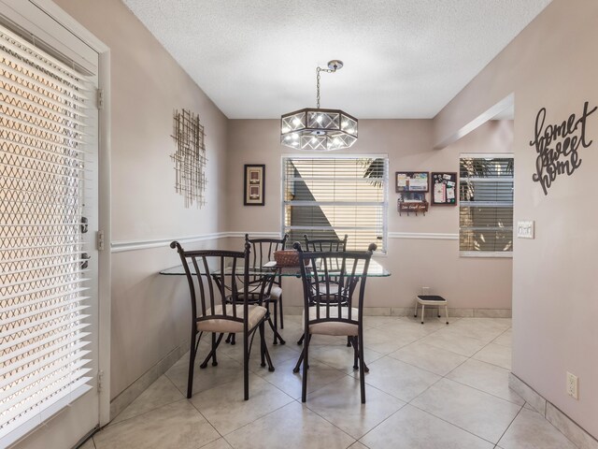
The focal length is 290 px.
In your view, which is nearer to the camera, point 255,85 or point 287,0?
point 287,0

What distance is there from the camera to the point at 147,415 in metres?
1.76

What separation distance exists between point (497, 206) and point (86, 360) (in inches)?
182

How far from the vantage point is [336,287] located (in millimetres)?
2973

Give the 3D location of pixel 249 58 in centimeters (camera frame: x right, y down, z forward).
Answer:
(-42, -141, 242)

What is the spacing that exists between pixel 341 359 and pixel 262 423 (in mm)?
1024

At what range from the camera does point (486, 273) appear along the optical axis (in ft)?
12.3

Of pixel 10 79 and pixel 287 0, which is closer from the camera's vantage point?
pixel 10 79

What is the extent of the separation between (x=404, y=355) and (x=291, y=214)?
2.23 metres

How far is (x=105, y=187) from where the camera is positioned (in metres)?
1.67

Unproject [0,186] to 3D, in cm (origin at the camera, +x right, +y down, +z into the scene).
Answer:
(-118, -15, 113)

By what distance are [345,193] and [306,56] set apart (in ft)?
6.52

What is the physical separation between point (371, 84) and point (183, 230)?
233cm

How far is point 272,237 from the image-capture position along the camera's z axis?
12.9 ft

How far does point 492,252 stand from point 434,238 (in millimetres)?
809

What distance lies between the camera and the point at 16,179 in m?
1.16

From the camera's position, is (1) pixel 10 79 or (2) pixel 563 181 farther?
(2) pixel 563 181

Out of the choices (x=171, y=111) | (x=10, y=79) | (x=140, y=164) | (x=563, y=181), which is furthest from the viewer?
(x=171, y=111)

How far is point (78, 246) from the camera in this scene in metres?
1.52

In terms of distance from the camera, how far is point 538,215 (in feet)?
6.10

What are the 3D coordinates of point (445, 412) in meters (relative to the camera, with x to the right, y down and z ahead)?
(0.93, 1.20, 1.82)

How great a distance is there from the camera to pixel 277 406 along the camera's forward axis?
1854 mm

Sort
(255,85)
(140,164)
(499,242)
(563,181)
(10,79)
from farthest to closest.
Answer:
(499,242) > (255,85) > (140,164) > (563,181) > (10,79)
